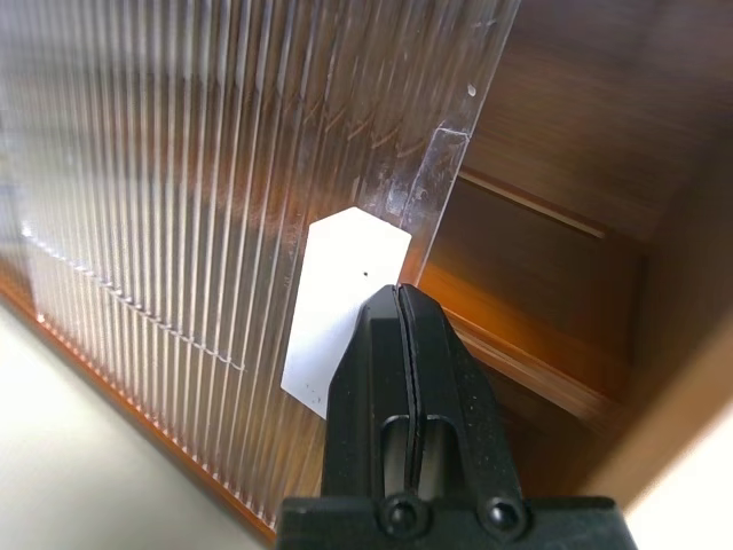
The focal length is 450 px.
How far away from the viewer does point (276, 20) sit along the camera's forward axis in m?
0.13

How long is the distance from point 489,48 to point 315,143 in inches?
2.07

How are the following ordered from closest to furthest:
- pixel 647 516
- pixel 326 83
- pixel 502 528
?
pixel 502 528, pixel 647 516, pixel 326 83

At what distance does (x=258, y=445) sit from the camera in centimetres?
21.9

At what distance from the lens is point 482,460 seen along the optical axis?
6.5cm

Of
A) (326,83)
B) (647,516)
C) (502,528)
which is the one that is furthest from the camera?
(326,83)

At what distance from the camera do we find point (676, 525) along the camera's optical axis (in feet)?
0.27

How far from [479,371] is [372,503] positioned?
3.2cm

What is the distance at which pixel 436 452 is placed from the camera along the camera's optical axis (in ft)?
0.23

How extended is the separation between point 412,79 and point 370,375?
0.230 ft

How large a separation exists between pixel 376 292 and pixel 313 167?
4.8cm

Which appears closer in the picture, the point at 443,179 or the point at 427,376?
the point at 427,376

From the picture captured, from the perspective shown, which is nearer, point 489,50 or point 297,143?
point 489,50

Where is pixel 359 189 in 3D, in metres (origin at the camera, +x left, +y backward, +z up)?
(0.000, -0.119, 0.022)

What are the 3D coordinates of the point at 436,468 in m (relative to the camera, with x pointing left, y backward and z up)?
(-0.012, -0.072, -0.031)

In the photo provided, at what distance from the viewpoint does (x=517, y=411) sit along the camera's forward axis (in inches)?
4.93

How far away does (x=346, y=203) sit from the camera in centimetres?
12.2

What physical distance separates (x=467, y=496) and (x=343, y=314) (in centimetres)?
5.6

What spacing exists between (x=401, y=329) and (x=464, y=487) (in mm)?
31

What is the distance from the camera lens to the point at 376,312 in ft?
0.31

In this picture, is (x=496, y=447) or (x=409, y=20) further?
(x=409, y=20)

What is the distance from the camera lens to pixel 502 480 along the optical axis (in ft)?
0.21

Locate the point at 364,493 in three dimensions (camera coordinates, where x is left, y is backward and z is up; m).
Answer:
(-0.001, -0.063, -0.030)
